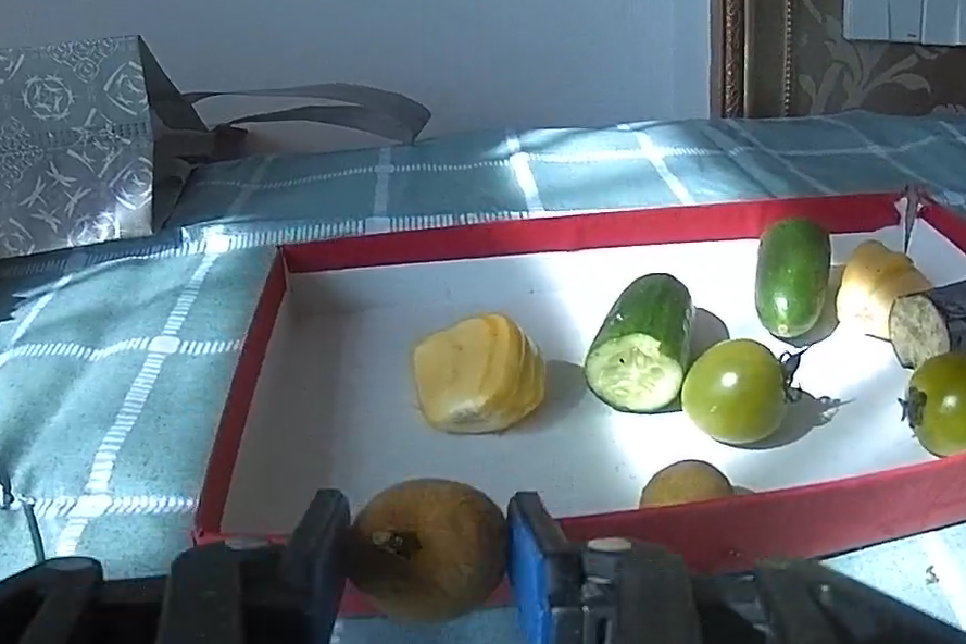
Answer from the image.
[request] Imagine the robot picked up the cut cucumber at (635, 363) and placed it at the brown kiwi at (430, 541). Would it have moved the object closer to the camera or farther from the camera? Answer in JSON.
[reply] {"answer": "closer"}
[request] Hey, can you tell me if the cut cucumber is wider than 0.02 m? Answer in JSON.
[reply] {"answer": true}
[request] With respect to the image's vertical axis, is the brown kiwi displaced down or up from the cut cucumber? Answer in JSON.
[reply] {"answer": "down"}
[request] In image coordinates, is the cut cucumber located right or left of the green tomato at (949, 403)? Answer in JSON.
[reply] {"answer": "left"}
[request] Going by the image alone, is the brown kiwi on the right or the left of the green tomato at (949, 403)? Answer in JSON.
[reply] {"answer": "left"}
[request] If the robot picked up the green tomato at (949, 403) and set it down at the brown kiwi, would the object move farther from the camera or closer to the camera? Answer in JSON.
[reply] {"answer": "closer"}
